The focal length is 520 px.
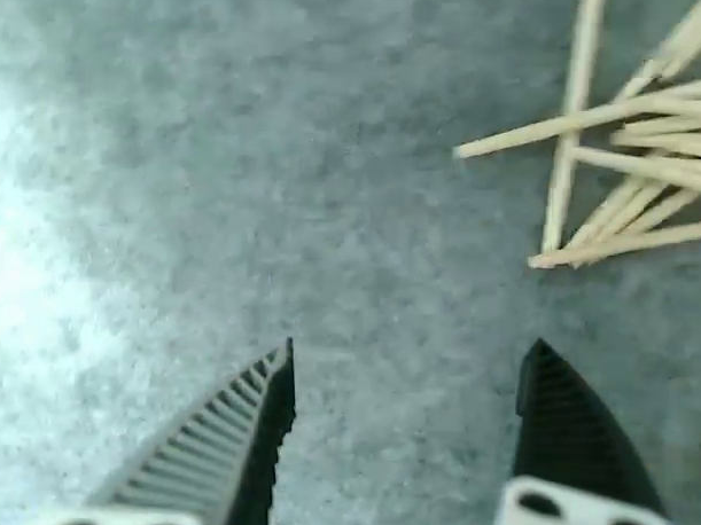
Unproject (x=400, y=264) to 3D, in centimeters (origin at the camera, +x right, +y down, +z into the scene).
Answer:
(1.7, 0.1, 17.7)

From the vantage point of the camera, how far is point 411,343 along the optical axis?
0.183 metres

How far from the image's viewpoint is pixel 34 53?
0.169 meters

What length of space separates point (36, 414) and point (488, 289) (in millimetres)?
174

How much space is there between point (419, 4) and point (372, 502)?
177 mm

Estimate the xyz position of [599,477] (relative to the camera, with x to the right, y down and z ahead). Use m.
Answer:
(0.038, 0.032, 0.080)

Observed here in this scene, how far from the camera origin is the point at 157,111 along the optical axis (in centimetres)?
17.2

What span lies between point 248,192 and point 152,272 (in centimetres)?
4.5

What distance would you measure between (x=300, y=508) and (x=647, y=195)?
16.5cm

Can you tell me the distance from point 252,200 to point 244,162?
0.013 m

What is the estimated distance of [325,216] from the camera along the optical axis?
17.5 centimetres

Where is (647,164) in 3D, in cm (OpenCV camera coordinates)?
(9.1, -3.0, 16.1)

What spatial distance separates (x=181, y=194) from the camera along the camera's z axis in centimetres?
17.7

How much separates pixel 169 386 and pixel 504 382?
121mm

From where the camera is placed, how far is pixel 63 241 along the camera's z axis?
0.594 feet

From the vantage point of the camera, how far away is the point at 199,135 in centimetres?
17.2

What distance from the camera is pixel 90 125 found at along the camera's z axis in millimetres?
174

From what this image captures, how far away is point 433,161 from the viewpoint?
17.0 centimetres
